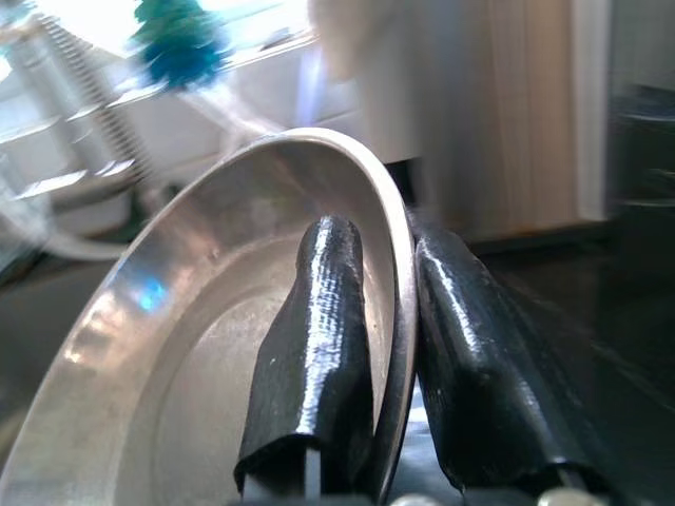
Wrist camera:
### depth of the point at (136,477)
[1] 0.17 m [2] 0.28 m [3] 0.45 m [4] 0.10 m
1

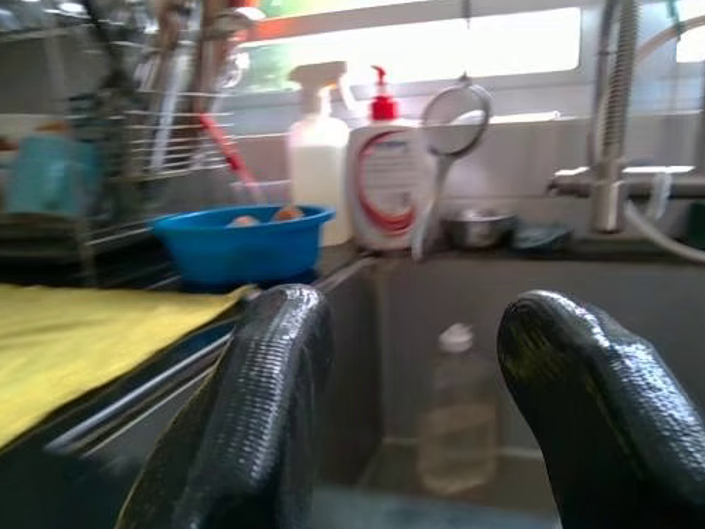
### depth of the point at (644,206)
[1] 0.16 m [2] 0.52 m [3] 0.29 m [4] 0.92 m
2

